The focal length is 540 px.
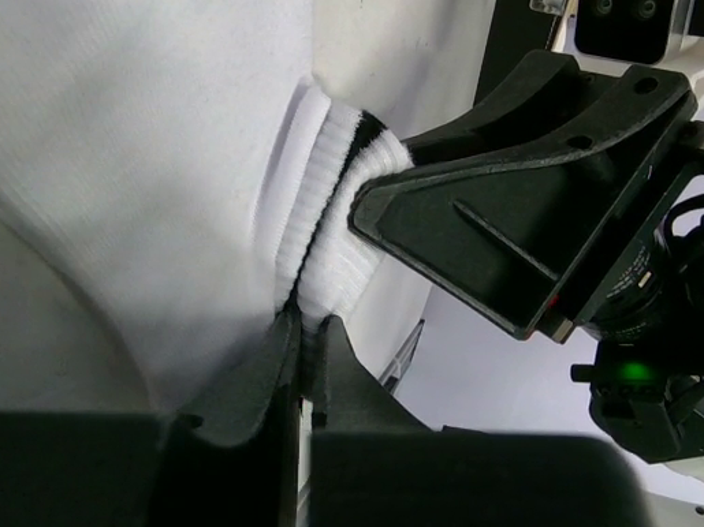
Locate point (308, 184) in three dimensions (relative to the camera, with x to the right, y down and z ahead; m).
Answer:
(-0.012, -0.021, 0.141)

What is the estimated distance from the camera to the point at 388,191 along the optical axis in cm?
15.0

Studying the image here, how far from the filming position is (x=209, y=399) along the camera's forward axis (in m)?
0.084

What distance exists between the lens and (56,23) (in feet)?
0.209

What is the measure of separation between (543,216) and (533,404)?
0.679 m

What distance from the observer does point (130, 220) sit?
0.088m

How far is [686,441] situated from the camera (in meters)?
0.281

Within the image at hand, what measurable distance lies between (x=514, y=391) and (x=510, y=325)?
0.660 metres

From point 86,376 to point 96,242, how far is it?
3.0cm

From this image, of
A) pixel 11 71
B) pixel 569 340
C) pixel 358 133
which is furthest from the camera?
pixel 569 340

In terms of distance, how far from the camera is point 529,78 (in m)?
0.200

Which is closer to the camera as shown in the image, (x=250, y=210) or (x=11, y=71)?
(x=11, y=71)

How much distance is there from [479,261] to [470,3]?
206mm

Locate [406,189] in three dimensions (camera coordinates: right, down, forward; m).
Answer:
(0.015, -0.021, 0.153)

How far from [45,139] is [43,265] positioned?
21 mm

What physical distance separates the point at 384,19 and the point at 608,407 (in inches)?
8.86

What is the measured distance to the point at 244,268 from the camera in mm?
129

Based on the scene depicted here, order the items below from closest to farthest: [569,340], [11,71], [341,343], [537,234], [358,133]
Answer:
[11,71] → [341,343] → [358,133] → [537,234] → [569,340]

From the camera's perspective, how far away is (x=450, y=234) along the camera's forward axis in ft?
0.544

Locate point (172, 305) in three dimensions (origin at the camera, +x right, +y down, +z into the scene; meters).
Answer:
(-0.037, 0.008, 0.108)

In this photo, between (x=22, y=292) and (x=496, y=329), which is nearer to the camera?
(x=22, y=292)

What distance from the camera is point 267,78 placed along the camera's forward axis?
11.4 cm

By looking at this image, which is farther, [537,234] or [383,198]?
[537,234]
